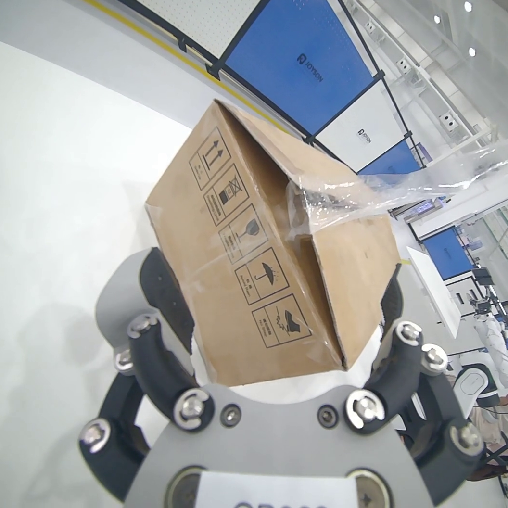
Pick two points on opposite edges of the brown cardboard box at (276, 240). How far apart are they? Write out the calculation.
True size ≈ 21.9 cm
Edges: (225, 104), (326, 370)
Size in pixels = sqrt((326 - 225)^2 + (370 - 104)^2) = 285 px
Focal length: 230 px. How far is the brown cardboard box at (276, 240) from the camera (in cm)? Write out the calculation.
Depth = focal length * true size / size in pixels = 230 * 21.9 / 285 = 17.7 cm
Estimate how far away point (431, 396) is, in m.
0.072
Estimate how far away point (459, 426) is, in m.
0.062
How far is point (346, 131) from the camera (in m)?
3.065
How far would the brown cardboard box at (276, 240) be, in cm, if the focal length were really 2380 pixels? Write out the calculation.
Depth = focal length * true size / size in pixels = 2380 * 21.9 / 285 = 182.9 cm
